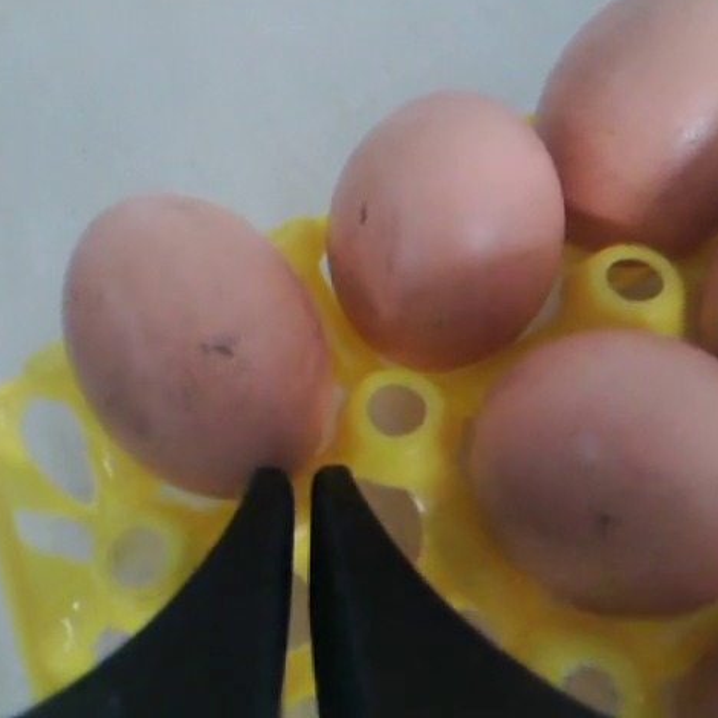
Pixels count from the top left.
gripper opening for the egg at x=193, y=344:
4.0 cm
